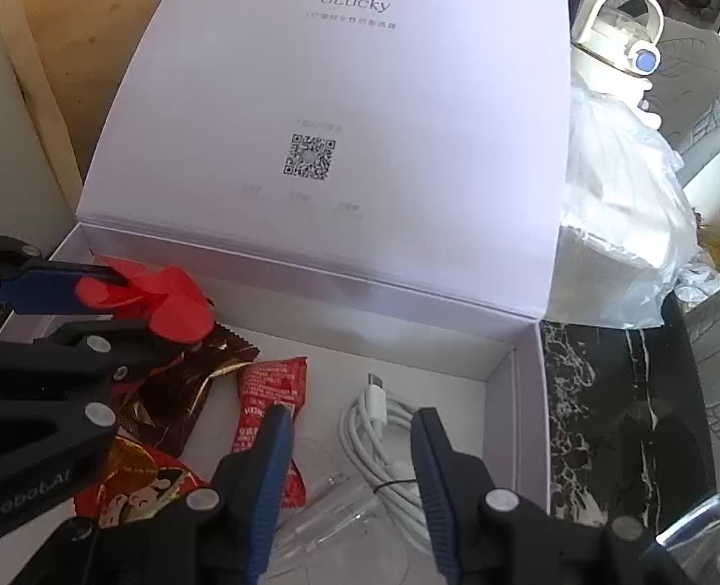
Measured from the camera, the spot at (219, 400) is 19 cm away.
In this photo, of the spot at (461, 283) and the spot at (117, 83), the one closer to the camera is the spot at (461, 283).
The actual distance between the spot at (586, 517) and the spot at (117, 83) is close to 37 cm.
